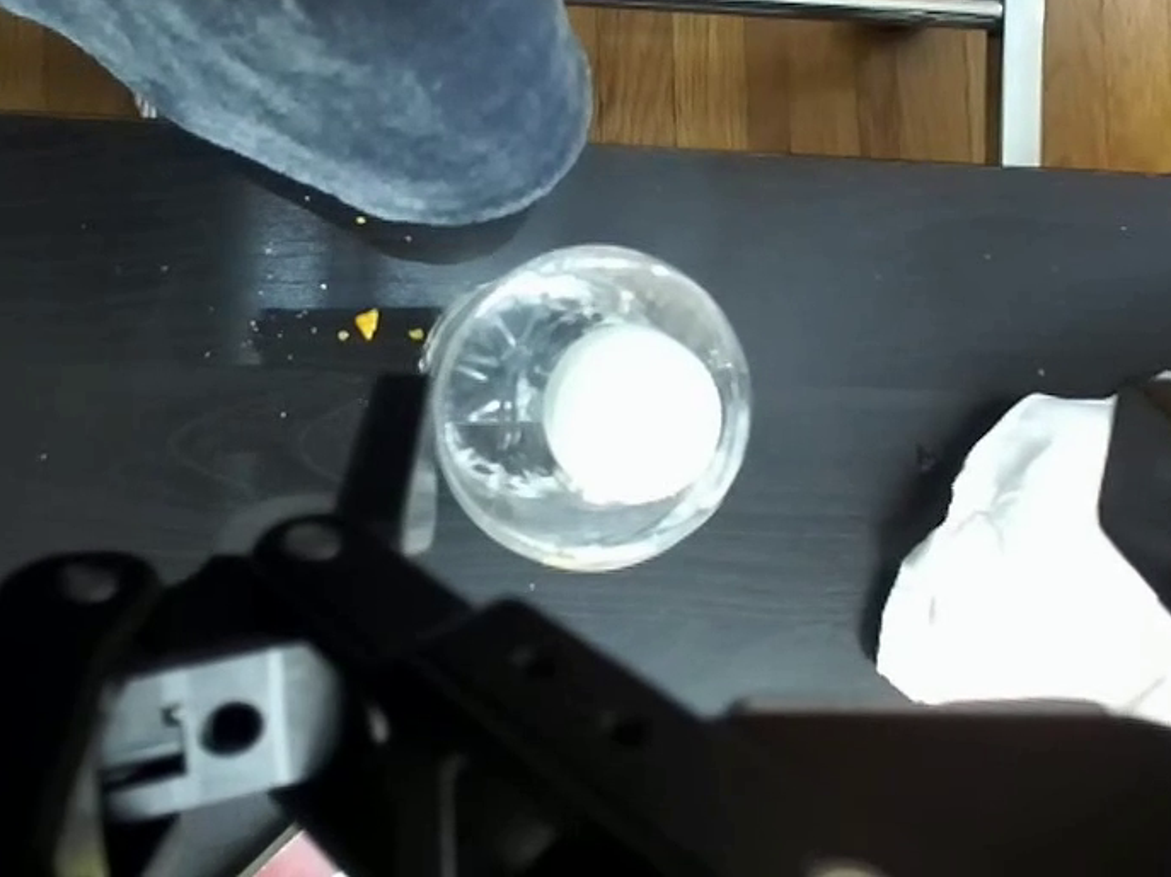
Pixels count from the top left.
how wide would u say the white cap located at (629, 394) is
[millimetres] 30
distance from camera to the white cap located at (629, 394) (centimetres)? 20.9
